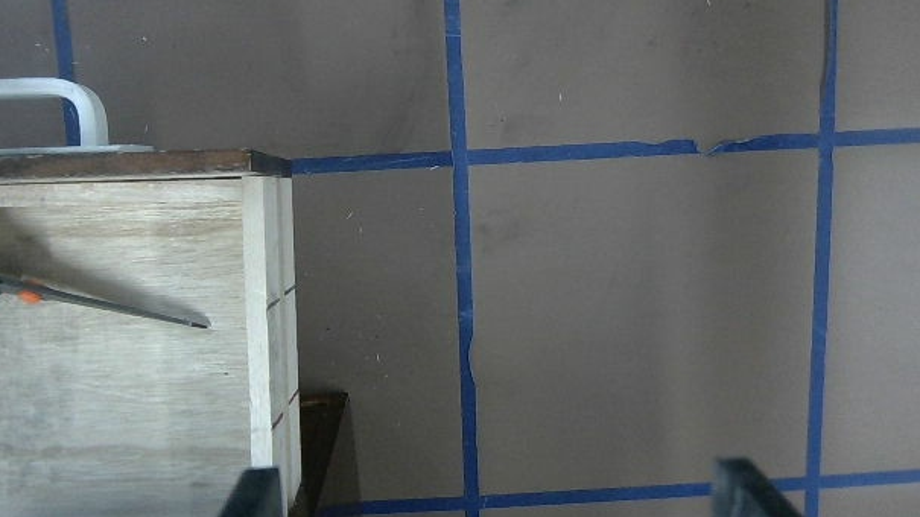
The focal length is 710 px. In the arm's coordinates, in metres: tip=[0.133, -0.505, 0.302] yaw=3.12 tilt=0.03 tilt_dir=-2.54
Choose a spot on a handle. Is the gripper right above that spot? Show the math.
Handle: at (29, 88)
Where the gripper would land: (452, 269)
Error right in the picture ≈ -0.182 m
Error up in the picture ≈ 0.106 m
Picture right, in the arm's axes = (cos(yaw), sin(yaw)) = (cos(3.12), sin(3.12)) = (-1.000, 0.022)
Picture up, in the arm's axes = (-sin(yaw), cos(yaw)) = (-0.022, -1.000)
Move = error right × picture right + error up × picture up = -0.182 × (-1.000, 0.022) + 0.106 × (-0.022, -1.000) = (0.180, -0.110) m
Target = tip + move = (0.133, -0.505) + (0.180, -0.110) = (0.313, -0.615) m
Distance to move = √(0.180² + (-0.110)²) = 0.211 m
Lined up (within 0.02 m)? 0.211 ≥ 0.02, so no
